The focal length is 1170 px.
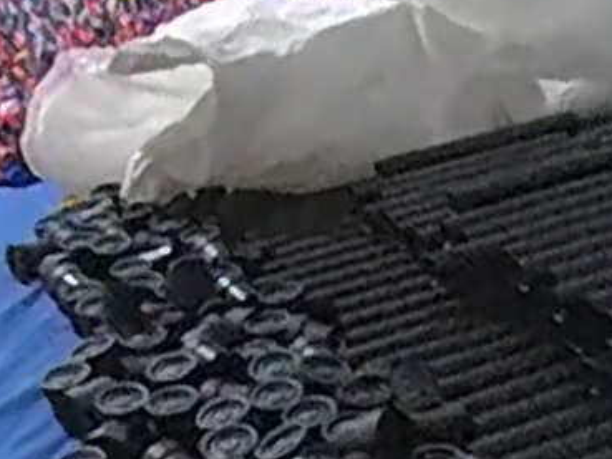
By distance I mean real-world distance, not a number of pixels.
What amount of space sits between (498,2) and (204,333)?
0.551 m

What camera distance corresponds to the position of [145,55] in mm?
1103

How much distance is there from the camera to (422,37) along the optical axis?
3.996 ft

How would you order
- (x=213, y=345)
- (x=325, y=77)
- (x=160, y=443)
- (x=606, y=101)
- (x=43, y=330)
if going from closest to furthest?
1. (x=160, y=443)
2. (x=213, y=345)
3. (x=43, y=330)
4. (x=325, y=77)
5. (x=606, y=101)

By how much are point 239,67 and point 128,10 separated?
117.1cm

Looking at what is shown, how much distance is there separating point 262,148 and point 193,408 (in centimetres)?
37.2

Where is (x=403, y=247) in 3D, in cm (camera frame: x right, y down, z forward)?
(8.2, 1.5, 97.4)

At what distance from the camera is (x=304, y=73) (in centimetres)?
111.5

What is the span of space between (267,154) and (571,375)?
458 mm

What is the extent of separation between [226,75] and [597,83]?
1.432ft

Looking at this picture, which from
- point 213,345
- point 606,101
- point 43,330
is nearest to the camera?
point 213,345

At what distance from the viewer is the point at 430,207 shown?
39.97 inches

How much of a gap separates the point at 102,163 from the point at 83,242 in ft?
0.676

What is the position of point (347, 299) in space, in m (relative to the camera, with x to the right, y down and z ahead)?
(0.033, 0.055, 0.927)

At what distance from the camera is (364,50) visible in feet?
3.869

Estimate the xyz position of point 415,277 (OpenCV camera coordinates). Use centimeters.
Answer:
(8.7, 3.8, 93.1)

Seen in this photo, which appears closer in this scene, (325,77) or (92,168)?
(325,77)

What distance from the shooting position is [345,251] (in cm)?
100.5

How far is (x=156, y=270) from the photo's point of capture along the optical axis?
103.8 centimetres

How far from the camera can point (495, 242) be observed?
90.5 centimetres

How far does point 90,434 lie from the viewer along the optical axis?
2.610 feet

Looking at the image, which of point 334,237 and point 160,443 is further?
point 334,237

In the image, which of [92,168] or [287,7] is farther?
[92,168]
